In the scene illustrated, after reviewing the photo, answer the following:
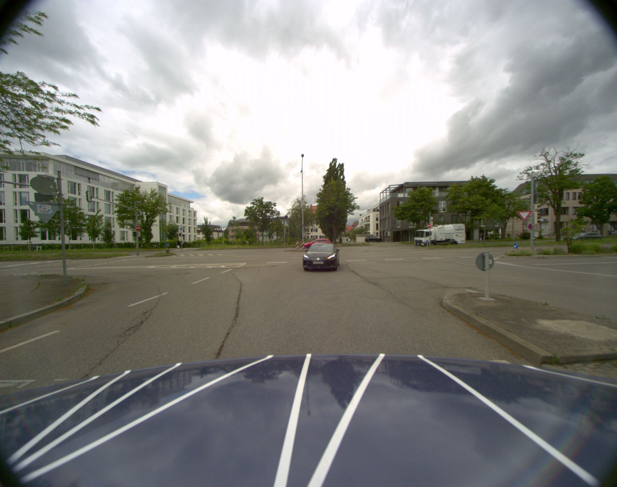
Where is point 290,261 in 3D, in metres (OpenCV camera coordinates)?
(-1.54, 1.26, 17.45)

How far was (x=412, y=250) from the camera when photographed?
70.5 ft

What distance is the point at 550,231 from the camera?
153 feet

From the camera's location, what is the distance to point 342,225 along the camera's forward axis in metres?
45.5

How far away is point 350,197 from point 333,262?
2862cm

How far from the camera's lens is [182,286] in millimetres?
8779

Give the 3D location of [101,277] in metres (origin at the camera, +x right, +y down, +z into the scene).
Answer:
(-11.66, 1.75, 12.11)

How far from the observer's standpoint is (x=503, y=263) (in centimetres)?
1145

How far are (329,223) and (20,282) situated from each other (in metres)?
36.1

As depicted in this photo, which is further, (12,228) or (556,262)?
(12,228)

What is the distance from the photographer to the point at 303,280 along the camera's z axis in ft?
31.0

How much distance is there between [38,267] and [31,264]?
5108 mm

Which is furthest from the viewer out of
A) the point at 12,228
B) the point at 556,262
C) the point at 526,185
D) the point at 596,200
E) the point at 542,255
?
the point at 12,228

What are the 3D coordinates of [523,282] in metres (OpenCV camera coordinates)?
(6.86, 1.16, 6.96)

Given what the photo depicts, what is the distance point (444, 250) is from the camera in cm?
2079

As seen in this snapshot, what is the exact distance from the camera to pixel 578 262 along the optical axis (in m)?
10.8

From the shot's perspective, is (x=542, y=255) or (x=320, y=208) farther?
(x=320, y=208)

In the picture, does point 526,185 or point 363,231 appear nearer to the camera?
point 526,185

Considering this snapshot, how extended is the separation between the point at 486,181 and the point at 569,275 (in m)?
38.4

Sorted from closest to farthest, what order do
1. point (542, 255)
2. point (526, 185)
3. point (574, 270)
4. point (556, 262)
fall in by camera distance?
point (574, 270) < point (556, 262) < point (542, 255) < point (526, 185)

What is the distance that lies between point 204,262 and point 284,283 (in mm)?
12145

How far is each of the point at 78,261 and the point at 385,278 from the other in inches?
1121

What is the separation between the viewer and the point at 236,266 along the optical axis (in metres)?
15.3
